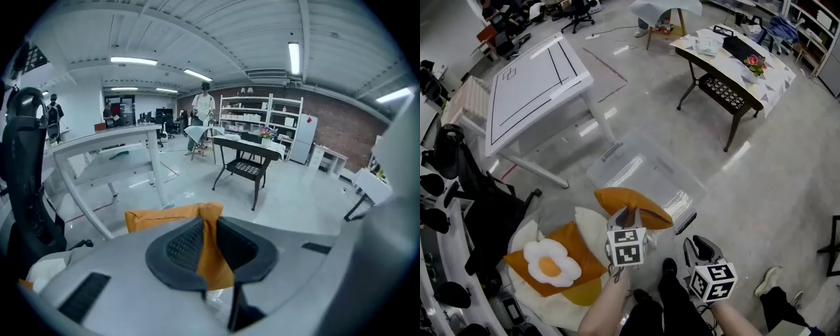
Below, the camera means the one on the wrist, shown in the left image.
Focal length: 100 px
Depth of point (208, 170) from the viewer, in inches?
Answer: 68.2 in
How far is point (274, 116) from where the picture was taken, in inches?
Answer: 115.5 in
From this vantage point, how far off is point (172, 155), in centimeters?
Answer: 236.6 cm
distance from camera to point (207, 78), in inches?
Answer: 119.8 in
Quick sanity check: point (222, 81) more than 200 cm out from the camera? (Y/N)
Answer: Y
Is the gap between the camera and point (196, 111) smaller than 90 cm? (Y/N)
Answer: N
